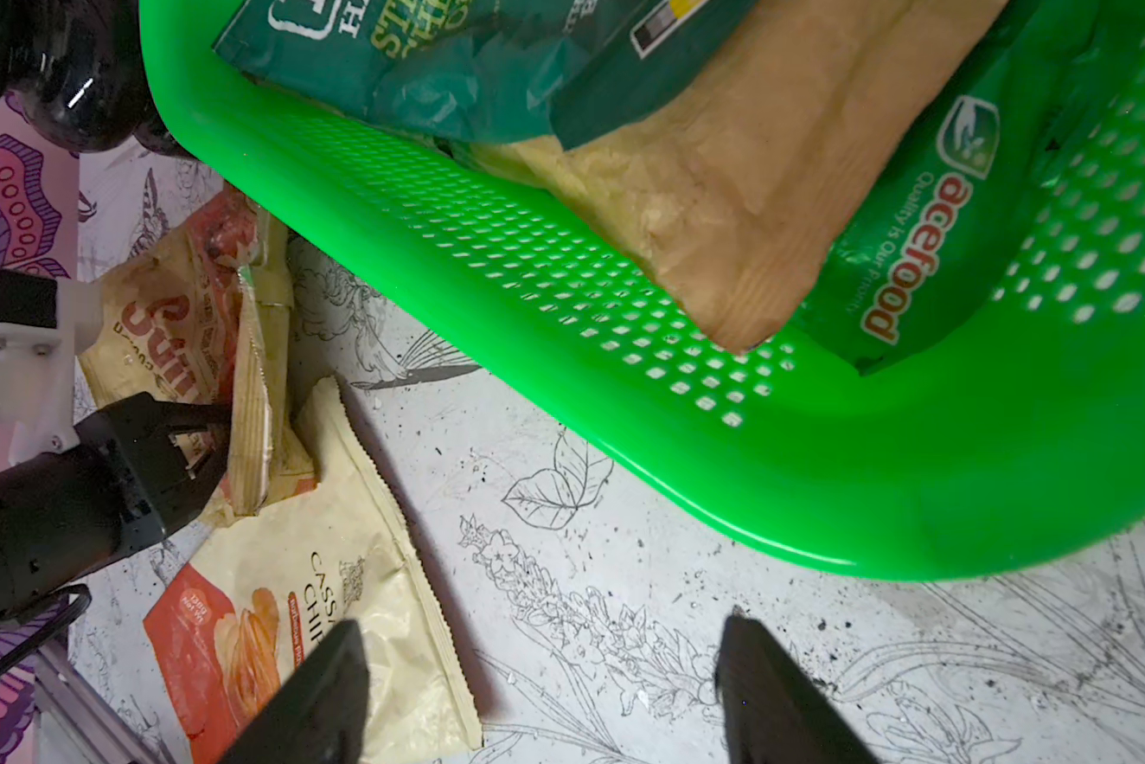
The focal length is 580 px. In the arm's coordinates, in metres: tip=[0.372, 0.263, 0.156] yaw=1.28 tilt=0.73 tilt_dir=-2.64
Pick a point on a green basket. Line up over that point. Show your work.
Green basket: at (719, 461)
Where the gripper would land: (760, 480)
Gap right in the image ≈ 0.013 m (measured parallel to the ground, though from here the point appears left of the landing spot)
Gap up in the image ≈ 0.023 m
Image right, in the arm's axes = (cos(yaw), sin(yaw)) = (cos(1.28), sin(1.28)) = (0.287, 0.958)
Image up, in the arm's axes = (-sin(yaw), cos(yaw)) = (-0.958, 0.287)
Move = gap right × image right + gap up × image up = 0.013 × (0.287, 0.958) + 0.023 × (-0.958, 0.287) = (-0.018, 0.019) m
New position = tip + move = (0.372, 0.263) + (-0.018, 0.019) = (0.354, 0.282) m
Length of the move = √((-0.018)² + 0.019²) = 0.026 m
Lined up already (within 0.02 m)? 0.026 ≥ 0.02, so no
